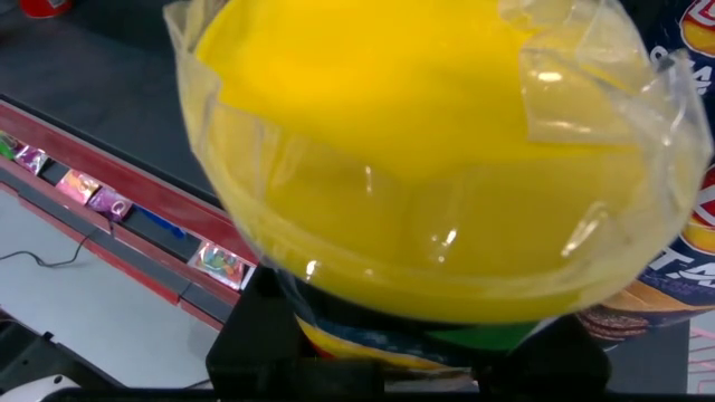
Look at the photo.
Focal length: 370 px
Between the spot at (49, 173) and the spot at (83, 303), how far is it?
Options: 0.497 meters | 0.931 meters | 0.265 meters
0.497 meters
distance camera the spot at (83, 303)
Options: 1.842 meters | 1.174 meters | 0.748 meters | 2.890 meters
1.174 meters
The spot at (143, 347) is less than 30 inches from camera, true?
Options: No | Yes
No
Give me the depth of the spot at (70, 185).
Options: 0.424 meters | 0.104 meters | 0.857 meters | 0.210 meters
0.857 meters
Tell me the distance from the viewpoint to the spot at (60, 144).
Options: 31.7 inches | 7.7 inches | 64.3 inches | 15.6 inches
15.6 inches
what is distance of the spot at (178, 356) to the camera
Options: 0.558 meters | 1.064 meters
1.064 meters
